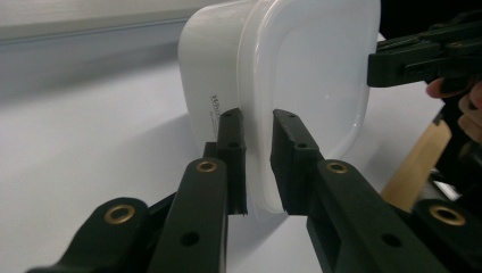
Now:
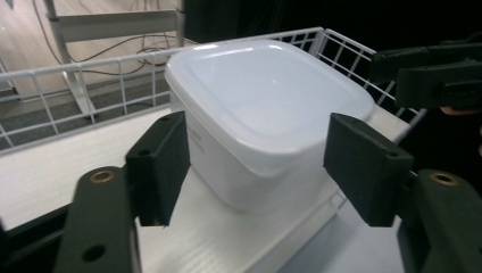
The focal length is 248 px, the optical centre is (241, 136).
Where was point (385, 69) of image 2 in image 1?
moved
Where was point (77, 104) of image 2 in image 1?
out of view
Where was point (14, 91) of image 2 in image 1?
out of view
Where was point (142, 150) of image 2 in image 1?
on the gripper
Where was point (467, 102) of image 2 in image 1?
moved
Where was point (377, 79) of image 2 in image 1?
moved
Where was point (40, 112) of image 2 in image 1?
out of view
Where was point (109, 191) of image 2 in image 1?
on the gripper
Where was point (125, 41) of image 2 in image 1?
out of view
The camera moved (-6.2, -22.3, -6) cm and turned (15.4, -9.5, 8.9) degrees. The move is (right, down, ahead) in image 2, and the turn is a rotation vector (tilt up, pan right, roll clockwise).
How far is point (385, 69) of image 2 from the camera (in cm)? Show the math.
In image 1: it moved, so can't triangulate
Estimated depth ≈ 19.2 cm
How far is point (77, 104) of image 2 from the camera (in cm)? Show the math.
In image 1: out of view, so can't triangulate
Estimated depth ≈ 133.8 cm
